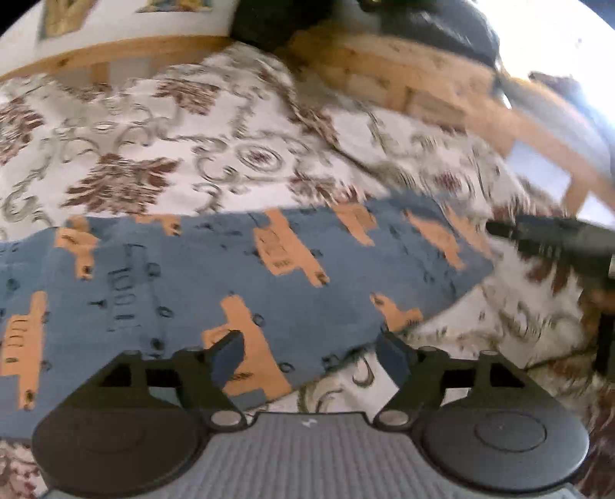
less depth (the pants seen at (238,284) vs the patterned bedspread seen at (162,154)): pants
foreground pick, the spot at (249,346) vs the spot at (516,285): spot at (249,346)
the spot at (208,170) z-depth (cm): 34.4
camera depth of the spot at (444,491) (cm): 3.5
